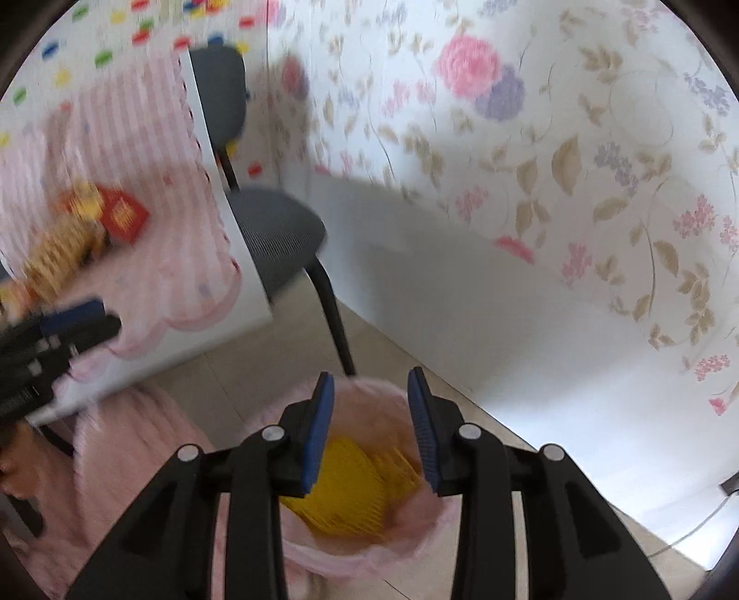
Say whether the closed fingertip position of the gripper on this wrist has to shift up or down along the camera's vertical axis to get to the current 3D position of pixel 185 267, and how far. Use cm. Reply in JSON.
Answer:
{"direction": "up", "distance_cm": 8.5}

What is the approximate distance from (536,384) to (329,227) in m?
0.640

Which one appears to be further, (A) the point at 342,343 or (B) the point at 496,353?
(B) the point at 496,353

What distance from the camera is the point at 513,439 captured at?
0.581 meters

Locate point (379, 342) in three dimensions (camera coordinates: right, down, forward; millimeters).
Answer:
(32, 88, 809)

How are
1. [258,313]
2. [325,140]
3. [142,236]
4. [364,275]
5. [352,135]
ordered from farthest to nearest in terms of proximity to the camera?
[364,275], [325,140], [352,135], [142,236], [258,313]

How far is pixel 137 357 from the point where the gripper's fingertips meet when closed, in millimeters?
228

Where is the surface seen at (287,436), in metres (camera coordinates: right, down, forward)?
(-0.024, 0.036, 0.075)

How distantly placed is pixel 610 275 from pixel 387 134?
0.443 meters

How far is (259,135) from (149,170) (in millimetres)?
433

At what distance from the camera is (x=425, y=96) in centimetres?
35.6

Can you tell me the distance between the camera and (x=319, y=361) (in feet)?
2.539

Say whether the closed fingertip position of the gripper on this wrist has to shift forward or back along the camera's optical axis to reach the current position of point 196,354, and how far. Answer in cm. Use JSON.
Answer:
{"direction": "forward", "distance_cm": 9.8}

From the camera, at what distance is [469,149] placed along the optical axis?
0.362 metres

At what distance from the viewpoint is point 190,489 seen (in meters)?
0.050

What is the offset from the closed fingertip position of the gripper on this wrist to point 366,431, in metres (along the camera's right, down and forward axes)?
(-0.005, 0.153, 0.293)

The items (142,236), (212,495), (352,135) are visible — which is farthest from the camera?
(352,135)

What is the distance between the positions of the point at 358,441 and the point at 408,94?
591 millimetres

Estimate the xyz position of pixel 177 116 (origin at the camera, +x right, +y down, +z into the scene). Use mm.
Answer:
(-358, -366, 346)

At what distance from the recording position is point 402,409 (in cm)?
37.5

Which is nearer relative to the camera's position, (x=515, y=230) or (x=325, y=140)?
(x=515, y=230)

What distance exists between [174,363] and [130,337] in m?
0.057

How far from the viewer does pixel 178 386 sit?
0.698m

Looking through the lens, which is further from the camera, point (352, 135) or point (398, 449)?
point (352, 135)

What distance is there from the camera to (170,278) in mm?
256

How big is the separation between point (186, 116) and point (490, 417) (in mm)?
945

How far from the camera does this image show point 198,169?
427 mm
